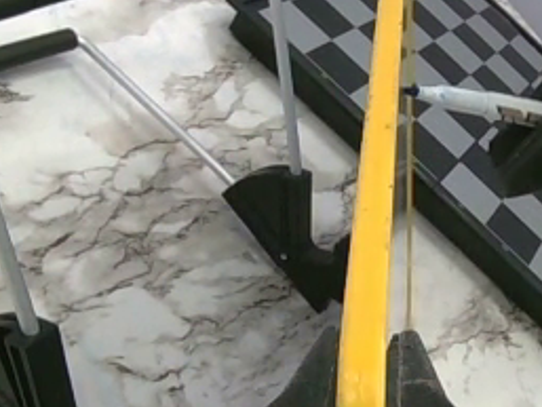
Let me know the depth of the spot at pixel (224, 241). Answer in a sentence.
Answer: In camera coordinates, the spot at pixel (224, 241) has a depth of 38.1 centimetres.
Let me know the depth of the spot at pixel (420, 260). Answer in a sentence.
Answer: In camera coordinates, the spot at pixel (420, 260) has a depth of 45.0 centimetres.
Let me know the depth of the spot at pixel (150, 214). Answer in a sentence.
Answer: In camera coordinates, the spot at pixel (150, 214) has a depth of 37.0 centimetres.
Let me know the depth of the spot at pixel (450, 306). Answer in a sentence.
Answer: In camera coordinates, the spot at pixel (450, 306) has a depth of 43.6 centimetres.
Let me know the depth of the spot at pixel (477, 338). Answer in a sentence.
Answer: In camera coordinates, the spot at pixel (477, 338) has a depth of 43.1 centimetres.
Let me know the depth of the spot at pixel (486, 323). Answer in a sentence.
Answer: In camera coordinates, the spot at pixel (486, 323) has a depth of 44.3 centimetres.
